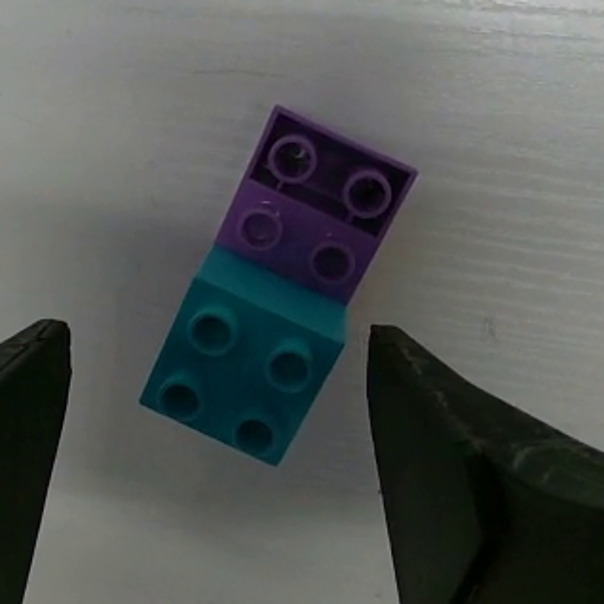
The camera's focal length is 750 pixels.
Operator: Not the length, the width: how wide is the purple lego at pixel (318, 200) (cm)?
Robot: 3.1cm
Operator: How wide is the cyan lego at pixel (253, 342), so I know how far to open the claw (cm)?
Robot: 3.0cm
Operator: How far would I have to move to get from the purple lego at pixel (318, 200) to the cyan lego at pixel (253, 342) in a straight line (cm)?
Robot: 3.2cm
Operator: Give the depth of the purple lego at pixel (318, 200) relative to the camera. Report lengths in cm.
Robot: 15.1cm
